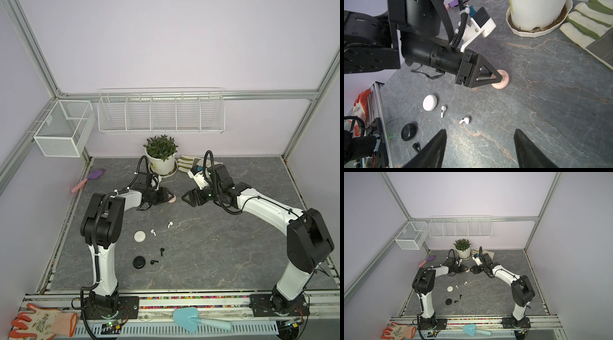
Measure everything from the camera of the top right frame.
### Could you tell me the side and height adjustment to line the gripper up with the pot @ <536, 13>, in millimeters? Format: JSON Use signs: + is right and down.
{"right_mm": 137, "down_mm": -121}

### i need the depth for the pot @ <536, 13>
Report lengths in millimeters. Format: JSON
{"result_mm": 225}

